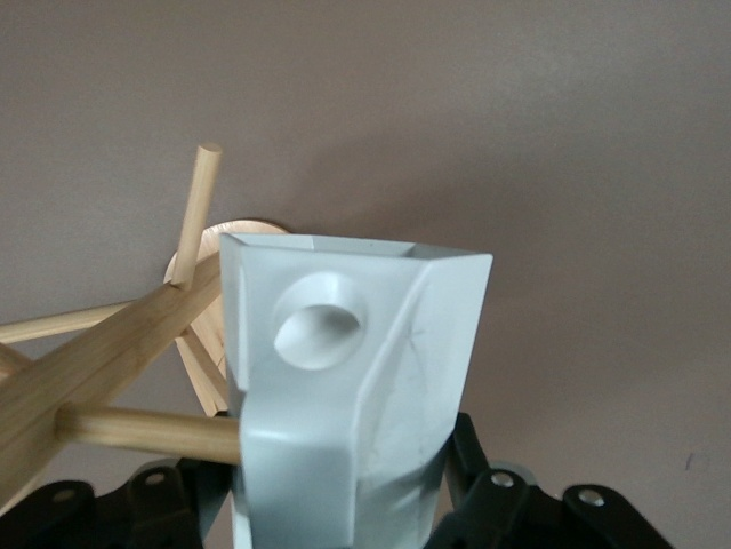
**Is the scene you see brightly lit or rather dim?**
Rather dim, with soft shadows.

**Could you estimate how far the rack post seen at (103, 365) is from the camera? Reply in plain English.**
5.7 in or so.

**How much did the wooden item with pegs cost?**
Can't tell from the photo.

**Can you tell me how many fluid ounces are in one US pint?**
There are 16 US fluid ounces in one US pint.

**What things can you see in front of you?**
Pale plastic object, wooden peg rack, black gripper fingers, plain greyish-brown surface.

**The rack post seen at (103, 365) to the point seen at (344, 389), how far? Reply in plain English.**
approx 3.5 in

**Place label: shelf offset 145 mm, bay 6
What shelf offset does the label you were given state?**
The label gives a shelf offset of 145 mm.

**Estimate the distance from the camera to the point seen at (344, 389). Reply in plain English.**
I'd say 4.2 in.

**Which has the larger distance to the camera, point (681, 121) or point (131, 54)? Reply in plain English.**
Point (681, 121) is further away.

